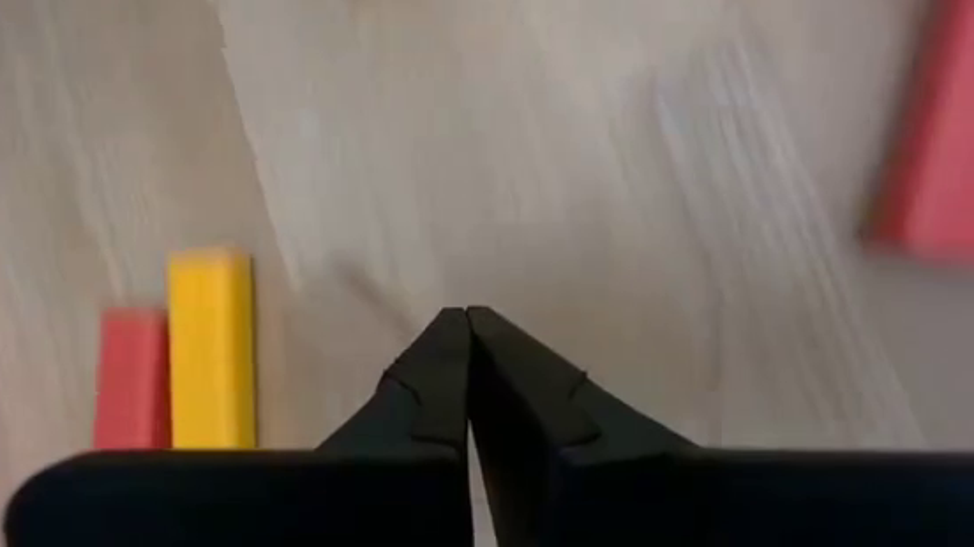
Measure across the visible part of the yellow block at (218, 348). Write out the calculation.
Physical size: about 2.5 cm
Edges: (169, 350), (252, 348)
Size in the image = sqrt((252 - 169)^2 + (350 - 348)^2) = 83 px
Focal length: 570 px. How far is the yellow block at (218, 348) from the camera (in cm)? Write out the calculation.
Distance = focal length * physical size / size in the image = 570 * 2.5 / 83 = 17.2 cm
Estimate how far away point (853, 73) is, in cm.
12.9
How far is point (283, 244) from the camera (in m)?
0.18
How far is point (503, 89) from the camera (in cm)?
15.7
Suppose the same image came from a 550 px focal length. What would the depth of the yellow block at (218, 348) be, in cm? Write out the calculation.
Distance = focal length * physical size / size in the image = 550 * 2.5 / 83 = 16.6 cm
